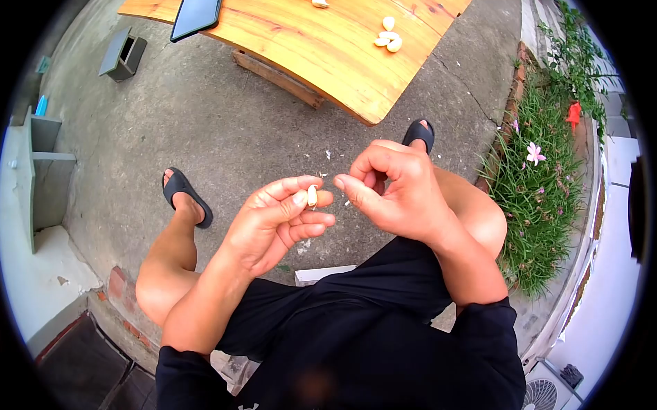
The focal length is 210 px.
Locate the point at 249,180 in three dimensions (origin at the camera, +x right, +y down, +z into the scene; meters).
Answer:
(-0.278, -0.088, 0.708)

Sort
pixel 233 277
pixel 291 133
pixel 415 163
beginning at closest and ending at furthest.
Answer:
1. pixel 415 163
2. pixel 233 277
3. pixel 291 133

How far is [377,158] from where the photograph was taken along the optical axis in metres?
0.201

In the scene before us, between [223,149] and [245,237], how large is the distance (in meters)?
0.592

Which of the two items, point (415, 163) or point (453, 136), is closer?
point (415, 163)

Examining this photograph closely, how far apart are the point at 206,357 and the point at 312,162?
0.648 meters

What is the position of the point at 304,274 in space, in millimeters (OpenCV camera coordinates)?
(-82, 245, 718)

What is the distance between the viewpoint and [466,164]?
2.652 feet

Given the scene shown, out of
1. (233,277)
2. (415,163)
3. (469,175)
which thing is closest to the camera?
(415,163)

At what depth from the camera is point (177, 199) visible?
1.929 feet

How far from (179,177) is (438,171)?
33.18 inches

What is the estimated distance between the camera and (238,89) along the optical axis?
25.65 inches

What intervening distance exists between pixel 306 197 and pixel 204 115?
0.682m

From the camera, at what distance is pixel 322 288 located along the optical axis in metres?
0.467

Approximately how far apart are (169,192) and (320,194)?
2.157 ft

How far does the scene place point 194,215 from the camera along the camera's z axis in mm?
603

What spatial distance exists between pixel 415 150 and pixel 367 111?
0.068m

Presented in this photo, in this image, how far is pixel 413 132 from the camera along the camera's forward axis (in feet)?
2.364

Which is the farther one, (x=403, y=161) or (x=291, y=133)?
(x=291, y=133)

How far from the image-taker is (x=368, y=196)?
0.216 metres

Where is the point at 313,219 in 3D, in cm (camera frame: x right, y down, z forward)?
(-1.8, 1.7, 25.6)

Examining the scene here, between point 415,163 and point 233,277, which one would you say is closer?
point 415,163

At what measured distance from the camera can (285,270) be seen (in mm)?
764
